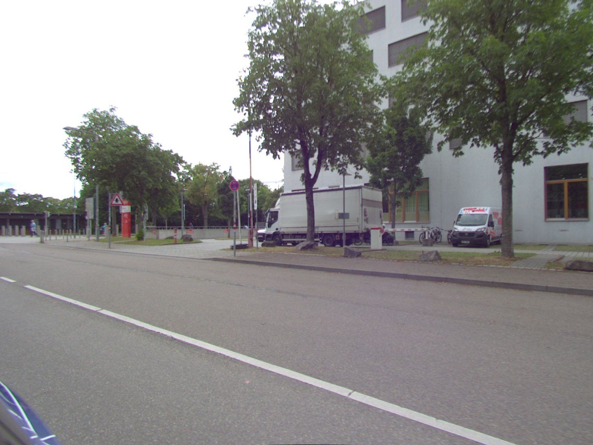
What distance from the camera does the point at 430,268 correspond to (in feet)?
33.1

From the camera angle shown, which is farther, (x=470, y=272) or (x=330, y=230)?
(x=330, y=230)

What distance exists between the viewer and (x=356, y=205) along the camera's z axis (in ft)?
68.2

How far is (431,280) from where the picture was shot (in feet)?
28.7

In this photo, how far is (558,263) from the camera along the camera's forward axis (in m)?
10.1

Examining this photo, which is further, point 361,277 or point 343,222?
point 343,222

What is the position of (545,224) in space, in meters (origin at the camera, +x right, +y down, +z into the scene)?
(16.10, 0.12, 23.22)

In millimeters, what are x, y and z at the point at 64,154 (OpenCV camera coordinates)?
(-18879, -5367, 30906)

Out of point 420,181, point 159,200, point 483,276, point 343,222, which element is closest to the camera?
point 483,276

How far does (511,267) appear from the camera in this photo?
31.7 ft

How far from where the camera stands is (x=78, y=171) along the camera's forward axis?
31.0m

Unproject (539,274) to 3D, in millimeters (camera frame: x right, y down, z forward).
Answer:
(5741, 1189, 8503)

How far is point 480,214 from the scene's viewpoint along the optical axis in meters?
22.3

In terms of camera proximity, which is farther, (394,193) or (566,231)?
(394,193)

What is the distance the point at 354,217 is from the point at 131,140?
1629cm

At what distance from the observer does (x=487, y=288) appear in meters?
7.67

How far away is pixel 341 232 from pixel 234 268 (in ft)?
34.3

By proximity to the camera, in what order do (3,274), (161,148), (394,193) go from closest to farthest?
(3,274) → (161,148) → (394,193)

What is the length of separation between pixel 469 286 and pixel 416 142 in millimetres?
18423

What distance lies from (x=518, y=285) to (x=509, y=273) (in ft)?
5.00

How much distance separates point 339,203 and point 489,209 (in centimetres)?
927

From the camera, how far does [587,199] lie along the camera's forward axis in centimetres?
2193

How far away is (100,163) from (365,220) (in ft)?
60.3
